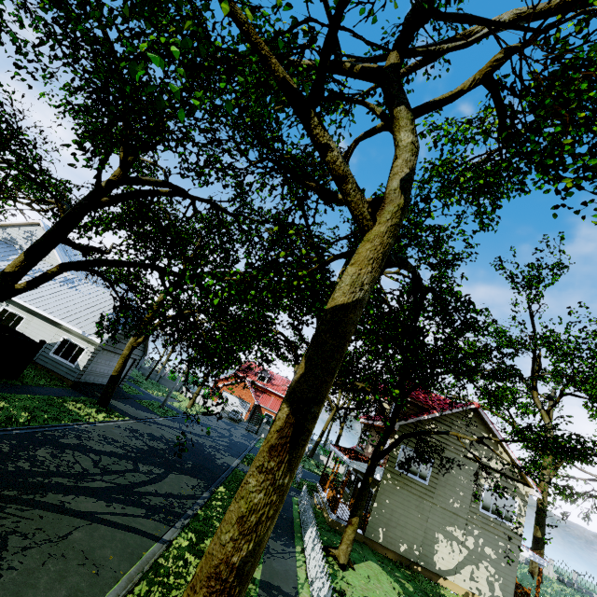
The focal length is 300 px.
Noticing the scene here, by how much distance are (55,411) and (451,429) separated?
69.7ft

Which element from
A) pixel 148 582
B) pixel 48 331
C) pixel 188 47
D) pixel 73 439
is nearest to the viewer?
pixel 188 47

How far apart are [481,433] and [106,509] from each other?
1928 cm

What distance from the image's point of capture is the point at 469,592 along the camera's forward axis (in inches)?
609

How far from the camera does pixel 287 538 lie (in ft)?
40.7

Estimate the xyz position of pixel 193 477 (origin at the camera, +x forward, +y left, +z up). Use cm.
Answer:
(1445, 508, -865)

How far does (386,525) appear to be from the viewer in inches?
642

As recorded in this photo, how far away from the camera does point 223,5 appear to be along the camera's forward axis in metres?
5.53

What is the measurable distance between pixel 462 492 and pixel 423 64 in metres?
20.7

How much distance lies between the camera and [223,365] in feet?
35.3

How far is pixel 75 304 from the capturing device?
21.7m

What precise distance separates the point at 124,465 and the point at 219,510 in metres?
4.29

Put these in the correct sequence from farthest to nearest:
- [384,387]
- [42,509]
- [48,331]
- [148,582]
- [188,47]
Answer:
[48,331] → [384,387] → [42,509] → [148,582] → [188,47]

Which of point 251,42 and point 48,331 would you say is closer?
point 251,42

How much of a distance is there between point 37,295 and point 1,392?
1080 centimetres

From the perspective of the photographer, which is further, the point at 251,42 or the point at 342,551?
the point at 342,551

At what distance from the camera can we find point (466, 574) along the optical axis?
1571 centimetres

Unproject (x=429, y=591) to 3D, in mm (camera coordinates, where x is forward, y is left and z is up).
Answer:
(13867, -6089, -13629)

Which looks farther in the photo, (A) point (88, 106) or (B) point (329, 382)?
(A) point (88, 106)

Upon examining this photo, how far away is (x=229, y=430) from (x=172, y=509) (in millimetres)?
23573

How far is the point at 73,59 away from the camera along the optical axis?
9.20 m

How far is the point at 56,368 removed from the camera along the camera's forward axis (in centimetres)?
1927

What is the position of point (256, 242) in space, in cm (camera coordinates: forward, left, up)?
(1455, 202, 270)
